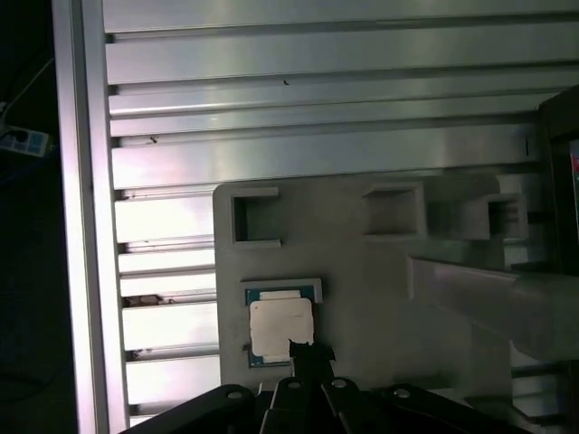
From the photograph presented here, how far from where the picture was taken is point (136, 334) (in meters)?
0.264

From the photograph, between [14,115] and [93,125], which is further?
[14,115]

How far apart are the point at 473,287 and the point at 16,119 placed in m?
1.306

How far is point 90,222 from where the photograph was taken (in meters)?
0.265

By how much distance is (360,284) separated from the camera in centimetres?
26.5

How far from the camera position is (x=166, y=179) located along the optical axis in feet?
0.876

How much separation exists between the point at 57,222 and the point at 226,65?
101.9 cm

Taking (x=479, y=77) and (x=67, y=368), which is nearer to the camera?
(x=479, y=77)

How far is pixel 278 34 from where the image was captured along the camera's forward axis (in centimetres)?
27.4

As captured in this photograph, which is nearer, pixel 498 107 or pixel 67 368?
pixel 498 107

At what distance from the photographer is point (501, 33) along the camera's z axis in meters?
0.280

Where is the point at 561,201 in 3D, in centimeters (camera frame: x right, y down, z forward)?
(20.2, -1.6, 26.1)

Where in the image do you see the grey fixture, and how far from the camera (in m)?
(380, 299), 0.265 m

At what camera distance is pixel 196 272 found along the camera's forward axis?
0.873ft

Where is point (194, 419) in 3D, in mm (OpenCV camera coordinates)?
(-24, 51, 91)

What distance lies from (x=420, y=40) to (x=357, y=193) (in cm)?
13.2

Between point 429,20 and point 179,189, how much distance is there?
0.235 m

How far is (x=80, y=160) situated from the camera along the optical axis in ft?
0.870
